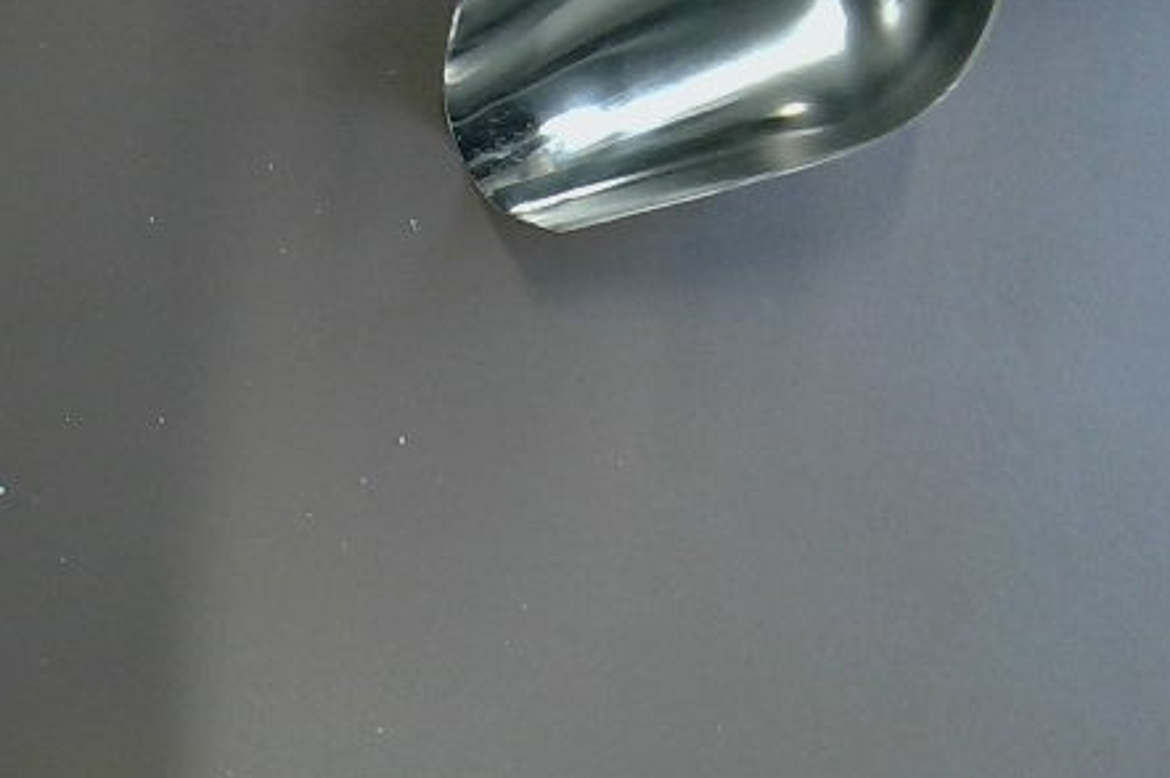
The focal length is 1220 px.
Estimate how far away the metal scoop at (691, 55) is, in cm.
32.7
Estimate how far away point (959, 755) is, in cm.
37.1
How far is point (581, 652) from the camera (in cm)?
36.5
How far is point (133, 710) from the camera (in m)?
0.362
